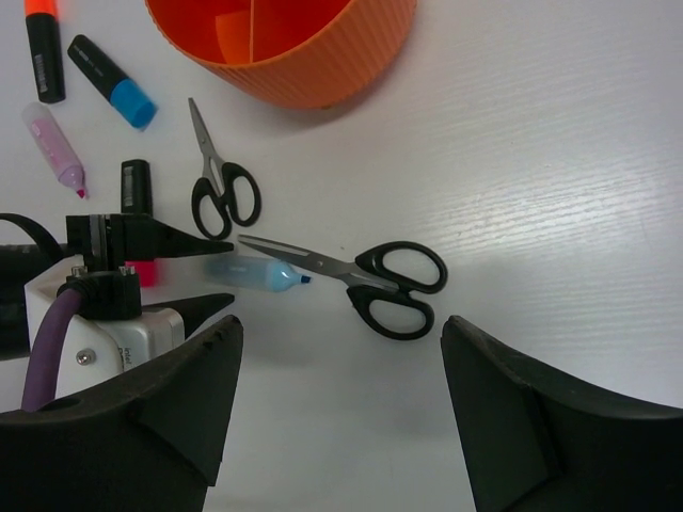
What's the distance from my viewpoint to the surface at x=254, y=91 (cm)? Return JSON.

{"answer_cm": 24.6}

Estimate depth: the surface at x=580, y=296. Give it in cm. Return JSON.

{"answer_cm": 24.6}

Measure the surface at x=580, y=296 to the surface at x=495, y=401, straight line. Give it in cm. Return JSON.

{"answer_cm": 18.3}

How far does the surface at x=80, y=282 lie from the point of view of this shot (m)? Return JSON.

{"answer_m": 0.141}

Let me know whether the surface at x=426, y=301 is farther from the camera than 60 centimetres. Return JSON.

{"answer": false}

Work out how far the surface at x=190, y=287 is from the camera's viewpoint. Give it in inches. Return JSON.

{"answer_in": 13.1}

